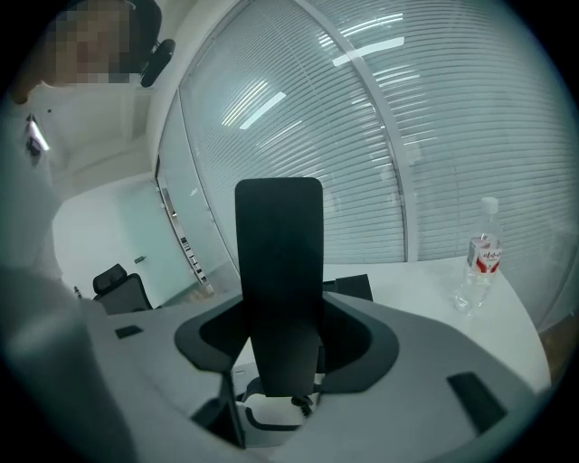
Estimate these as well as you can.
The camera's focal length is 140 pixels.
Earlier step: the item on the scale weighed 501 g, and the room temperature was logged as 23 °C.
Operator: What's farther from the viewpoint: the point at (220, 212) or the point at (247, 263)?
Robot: The point at (220, 212).
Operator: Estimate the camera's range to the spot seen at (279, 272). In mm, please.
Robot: Roughly 80 mm.
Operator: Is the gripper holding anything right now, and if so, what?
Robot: A flat, dark rectangular object
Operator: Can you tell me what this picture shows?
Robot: A wide-angle view of a bright office with a flat dark object upright between the gripper's jaws, a clear bottle on a white table, a dark chair, and a glass partition with blinds.
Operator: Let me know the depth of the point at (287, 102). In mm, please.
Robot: Roughly 404 mm.
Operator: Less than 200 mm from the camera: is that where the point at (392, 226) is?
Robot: No.
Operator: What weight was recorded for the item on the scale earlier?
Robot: 501 g
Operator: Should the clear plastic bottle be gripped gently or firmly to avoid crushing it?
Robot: Gently
